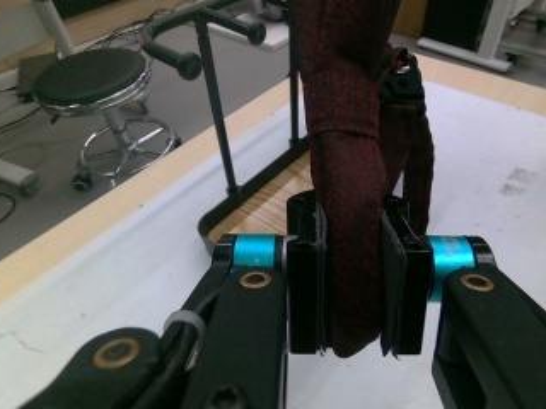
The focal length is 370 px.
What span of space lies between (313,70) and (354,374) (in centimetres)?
23.0

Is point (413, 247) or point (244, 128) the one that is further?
point (244, 128)

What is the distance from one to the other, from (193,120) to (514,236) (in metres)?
1.512

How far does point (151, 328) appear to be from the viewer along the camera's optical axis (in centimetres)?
29.5

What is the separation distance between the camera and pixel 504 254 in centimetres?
30.1

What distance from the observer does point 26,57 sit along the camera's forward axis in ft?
6.987

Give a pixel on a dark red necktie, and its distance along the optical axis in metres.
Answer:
[348,128], 0.079 metres

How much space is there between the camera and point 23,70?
6.673 feet

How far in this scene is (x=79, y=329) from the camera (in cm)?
30.1

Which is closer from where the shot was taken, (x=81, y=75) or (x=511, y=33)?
(x=81, y=75)

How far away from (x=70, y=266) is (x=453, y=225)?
0.347 m

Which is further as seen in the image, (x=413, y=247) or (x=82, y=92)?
(x=82, y=92)

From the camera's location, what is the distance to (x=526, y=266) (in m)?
0.292

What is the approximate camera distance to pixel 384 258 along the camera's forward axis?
78mm

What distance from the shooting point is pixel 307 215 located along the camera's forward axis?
8.6 centimetres

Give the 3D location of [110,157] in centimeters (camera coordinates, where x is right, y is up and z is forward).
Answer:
(-58.5, 17.1, 140.3)

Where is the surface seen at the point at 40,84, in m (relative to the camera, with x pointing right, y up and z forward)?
(-0.637, 0.332, 1.082)

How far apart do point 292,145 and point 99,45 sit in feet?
7.626
